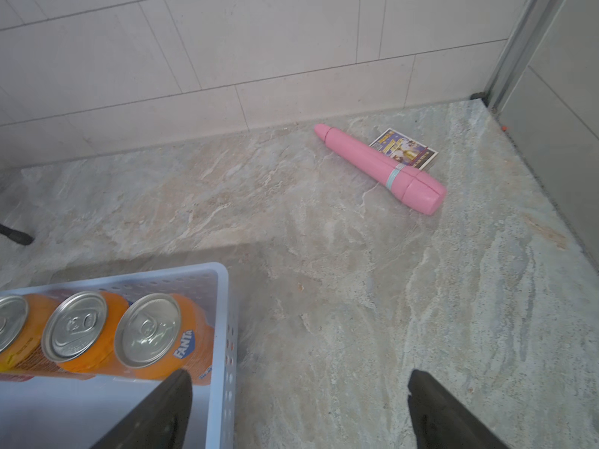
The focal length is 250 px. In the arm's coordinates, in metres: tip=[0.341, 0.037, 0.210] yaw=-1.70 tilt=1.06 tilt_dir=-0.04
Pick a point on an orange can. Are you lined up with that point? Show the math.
Orange can: at (164, 334)
Where the gripper would land if it went straight down: (328, 407)
Offset right in the image: about -0.122 m
Offset up in the image: about 0.042 m
Image right, in the arm's axes = (cos(yaw), sin(yaw)) = (cos(-1.70), sin(-1.70)) = (-0.129, -0.992)
Image up, in the arm's axes = (-sin(yaw), cos(yaw)) = (0.992, -0.129)
Move = offset right * image right + offset up * image up = -0.122 * (-0.129, -0.992) + 0.042 * (0.992, -0.129) = (0.057, 0.116) m
New position = tip + move = (0.341, 0.037) + (0.057, 0.116) = (0.398, 0.153) m
Length of the move = sqrt(0.057^2 + 0.116^2) = 0.129 m
Lined up (within 0.02 m)? 0.129 >= 0.02, so no
